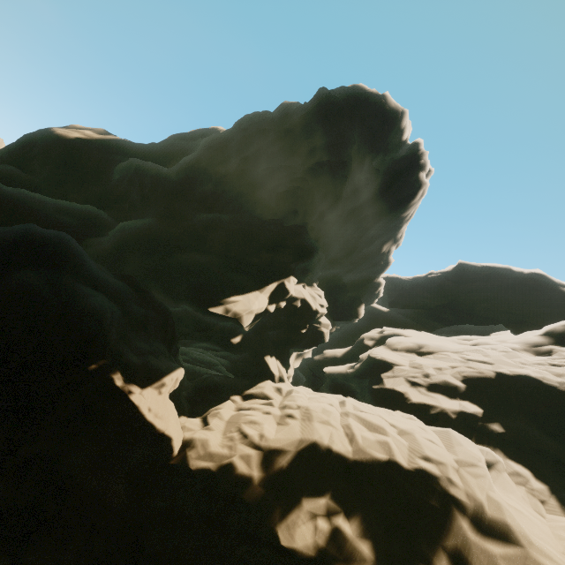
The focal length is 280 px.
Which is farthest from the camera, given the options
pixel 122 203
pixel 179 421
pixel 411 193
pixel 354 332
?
pixel 354 332

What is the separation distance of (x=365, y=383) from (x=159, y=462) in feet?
50.7

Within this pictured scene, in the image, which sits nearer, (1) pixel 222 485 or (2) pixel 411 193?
(1) pixel 222 485

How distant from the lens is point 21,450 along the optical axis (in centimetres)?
879

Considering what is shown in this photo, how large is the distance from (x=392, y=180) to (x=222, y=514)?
24.8 meters

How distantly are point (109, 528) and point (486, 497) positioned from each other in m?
12.3

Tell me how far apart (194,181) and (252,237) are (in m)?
8.29

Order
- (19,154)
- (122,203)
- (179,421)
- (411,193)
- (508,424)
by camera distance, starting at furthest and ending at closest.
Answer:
1. (19,154)
2. (411,193)
3. (122,203)
4. (508,424)
5. (179,421)

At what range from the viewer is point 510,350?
65.8 ft

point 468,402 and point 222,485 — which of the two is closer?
point 222,485

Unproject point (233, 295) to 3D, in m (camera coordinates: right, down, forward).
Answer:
(-2.21, 0.58, 12.73)

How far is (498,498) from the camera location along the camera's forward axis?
31.0ft

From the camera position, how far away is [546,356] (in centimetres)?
2022

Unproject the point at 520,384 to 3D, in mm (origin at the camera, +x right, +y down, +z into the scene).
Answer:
(13712, 5877, 16281)

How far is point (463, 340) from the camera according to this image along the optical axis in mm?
25750

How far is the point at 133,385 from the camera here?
9.35 m

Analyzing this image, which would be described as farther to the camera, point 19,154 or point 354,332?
point 354,332

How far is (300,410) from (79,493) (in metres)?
7.86

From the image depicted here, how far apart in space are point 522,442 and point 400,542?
9.10m

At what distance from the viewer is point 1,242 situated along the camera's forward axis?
819 centimetres

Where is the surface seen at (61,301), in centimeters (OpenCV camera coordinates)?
(-665, 57, 849)

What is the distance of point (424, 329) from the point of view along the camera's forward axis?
39562mm

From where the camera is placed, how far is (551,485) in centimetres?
1142
